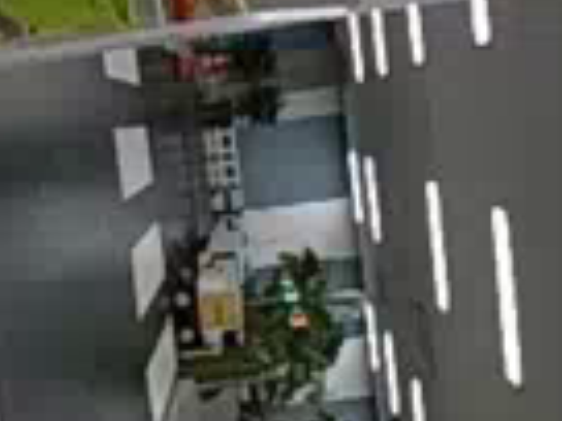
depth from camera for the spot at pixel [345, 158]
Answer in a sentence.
Its depth is about 733cm.
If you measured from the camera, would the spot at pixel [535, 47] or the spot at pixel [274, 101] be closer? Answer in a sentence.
The spot at pixel [535, 47] is nearer the lens.
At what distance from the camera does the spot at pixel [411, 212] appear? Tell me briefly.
Estimated at 732cm.
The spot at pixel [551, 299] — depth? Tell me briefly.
575cm or so.
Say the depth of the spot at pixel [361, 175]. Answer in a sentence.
That's 736cm.
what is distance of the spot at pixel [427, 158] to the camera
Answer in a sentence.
It's about 725cm away.
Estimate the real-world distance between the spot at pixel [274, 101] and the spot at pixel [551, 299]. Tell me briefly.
About 268cm, straight-line.
